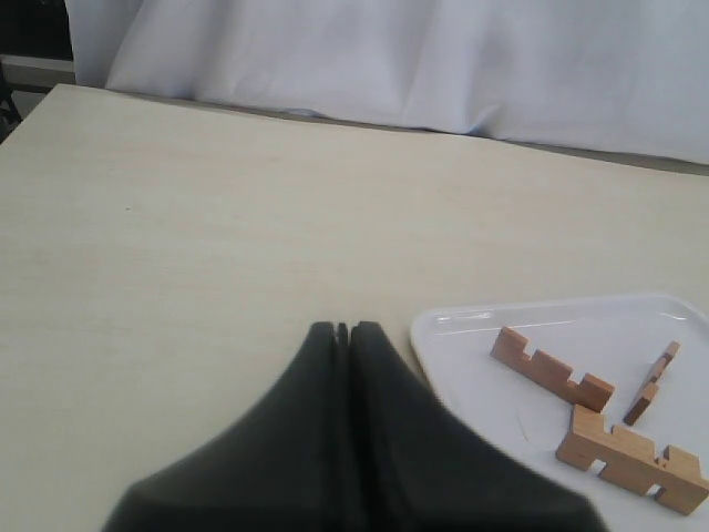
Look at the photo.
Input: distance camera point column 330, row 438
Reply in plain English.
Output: The range from the camera to point column 330, row 438 is 0.072 meters.
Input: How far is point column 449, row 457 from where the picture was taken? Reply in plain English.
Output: The camera is separated from point column 449, row 457 by 0.067 meters.
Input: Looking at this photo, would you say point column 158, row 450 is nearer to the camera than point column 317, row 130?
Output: Yes
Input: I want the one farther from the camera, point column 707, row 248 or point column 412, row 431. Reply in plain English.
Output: For point column 707, row 248 versus point column 412, row 431, the deeper object is point column 707, row 248.
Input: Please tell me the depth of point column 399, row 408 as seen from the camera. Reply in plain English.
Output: From where the picture was taken, point column 399, row 408 is about 0.082 meters away.
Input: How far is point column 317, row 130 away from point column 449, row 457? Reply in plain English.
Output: Measured in 3D, the distance from point column 317, row 130 to point column 449, row 457 is 0.594 meters.
